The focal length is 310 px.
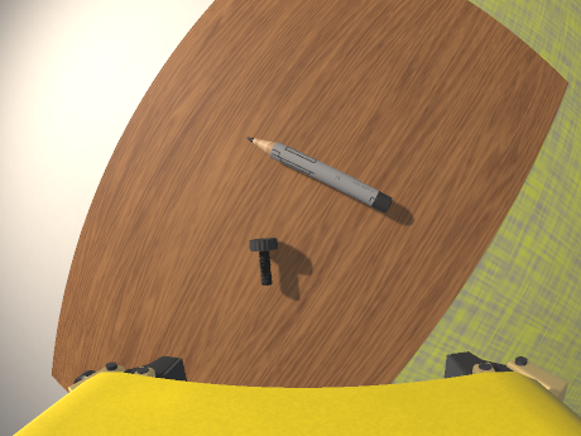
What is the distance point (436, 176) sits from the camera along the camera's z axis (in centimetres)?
24.7

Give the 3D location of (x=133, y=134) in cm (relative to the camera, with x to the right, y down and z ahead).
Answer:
(-16.7, -9.0, 28.9)

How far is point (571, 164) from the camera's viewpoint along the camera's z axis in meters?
0.223

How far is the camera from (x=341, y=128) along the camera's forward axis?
0.848 ft

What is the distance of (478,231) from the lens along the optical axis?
0.793 feet

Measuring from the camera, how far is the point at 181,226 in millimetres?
282

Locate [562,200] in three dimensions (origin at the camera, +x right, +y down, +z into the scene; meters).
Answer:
(0.276, -0.028, 0.226)

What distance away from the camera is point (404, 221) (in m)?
0.252

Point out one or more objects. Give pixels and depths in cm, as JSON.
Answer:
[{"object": "marker", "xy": [325, 173], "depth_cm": 24.6}, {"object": "bolt", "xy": [263, 249], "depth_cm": 24.6}]

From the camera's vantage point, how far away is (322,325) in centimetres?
26.4

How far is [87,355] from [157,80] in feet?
1.105

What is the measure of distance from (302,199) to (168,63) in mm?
206

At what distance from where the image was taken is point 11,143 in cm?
135.6

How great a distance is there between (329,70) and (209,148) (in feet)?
0.429

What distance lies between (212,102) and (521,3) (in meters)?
0.368
